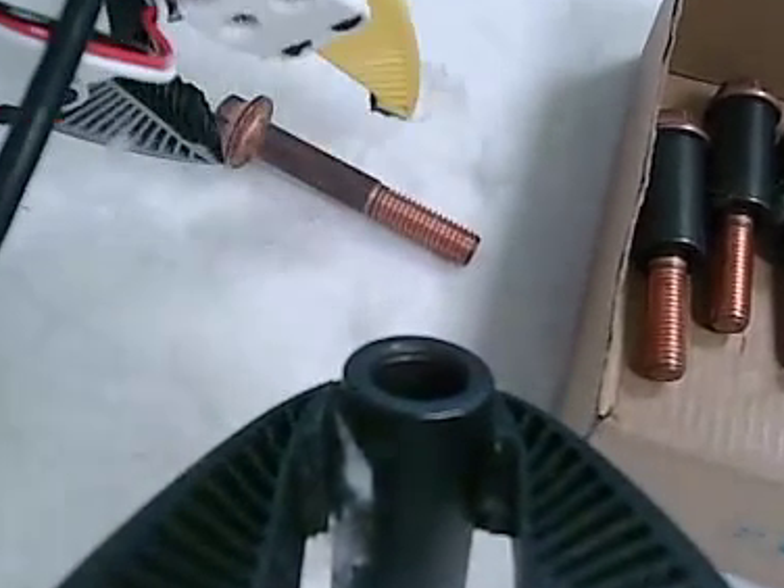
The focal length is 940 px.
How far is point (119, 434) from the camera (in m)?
0.207
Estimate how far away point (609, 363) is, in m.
0.180
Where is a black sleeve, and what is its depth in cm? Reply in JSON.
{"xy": [413, 484], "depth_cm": 11.7}
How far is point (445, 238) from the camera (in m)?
0.236
